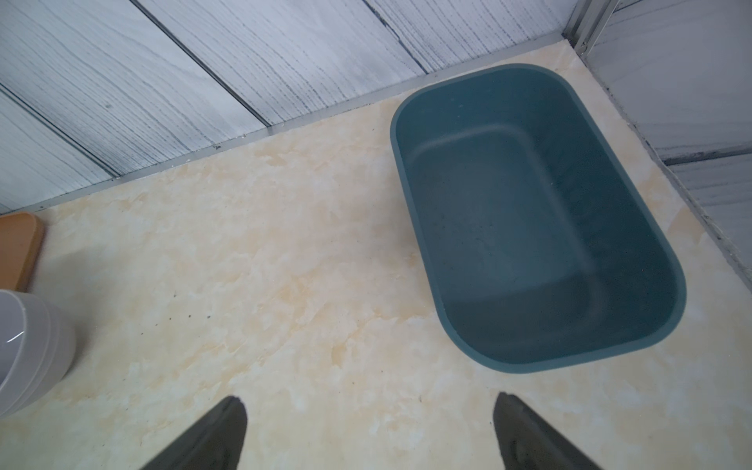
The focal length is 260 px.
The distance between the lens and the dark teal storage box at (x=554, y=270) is 24.4 cm.
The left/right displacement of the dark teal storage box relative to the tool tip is 16.8 cm to the right.
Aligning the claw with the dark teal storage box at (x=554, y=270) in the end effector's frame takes 16.8 cm to the right and 3.6 cm down.
